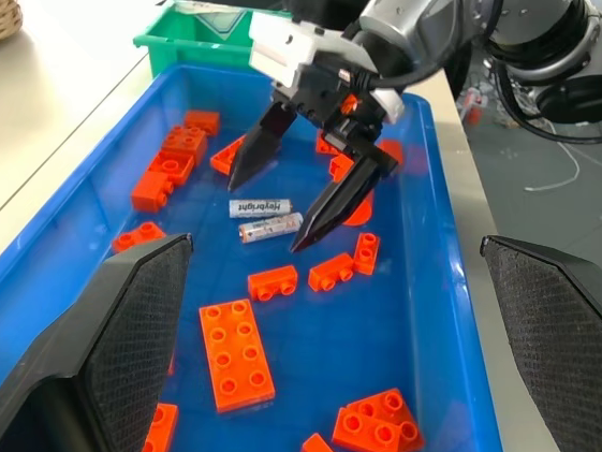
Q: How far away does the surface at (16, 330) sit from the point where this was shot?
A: The surface at (16, 330) sits about 8.1 inches away.
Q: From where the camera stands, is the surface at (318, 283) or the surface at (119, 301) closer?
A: The surface at (119, 301) is in front.
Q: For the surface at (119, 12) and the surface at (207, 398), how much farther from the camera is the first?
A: The surface at (119, 12) is farther by 15.4 inches.
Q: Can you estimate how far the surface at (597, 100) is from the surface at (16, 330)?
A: Estimated: 15.7 inches.
